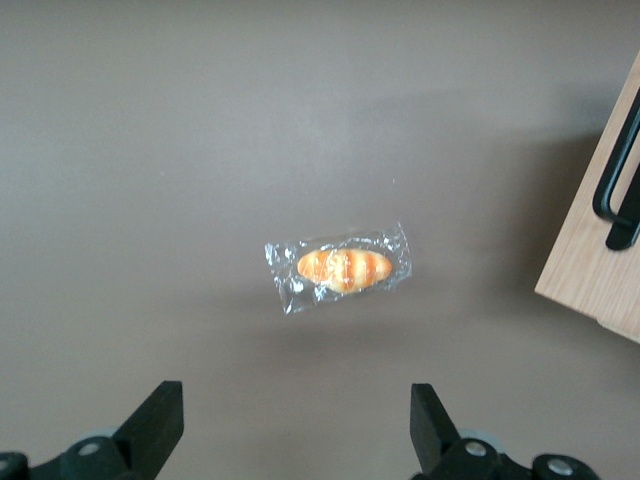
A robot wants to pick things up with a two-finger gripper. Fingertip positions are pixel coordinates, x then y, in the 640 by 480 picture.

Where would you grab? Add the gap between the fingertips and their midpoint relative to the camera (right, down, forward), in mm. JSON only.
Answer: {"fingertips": [[343, 243], [343, 299]], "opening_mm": 83, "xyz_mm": [30, 38, 565]}

